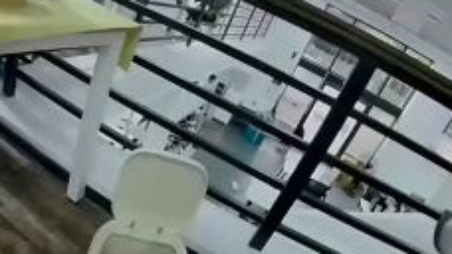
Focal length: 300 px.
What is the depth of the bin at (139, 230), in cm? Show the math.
Actual span ≈ 19.5 cm
Endpoints: (105, 222), (184, 242)
Apparent span = √((184 - 105)² + (242 - 222)²) = 81 px
Distance from the camera = focal length · actual span / apparent span = 300 · 19.5 / 81 = 72.2 cm
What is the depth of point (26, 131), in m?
1.194
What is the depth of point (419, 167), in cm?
582.3
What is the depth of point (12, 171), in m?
1.081
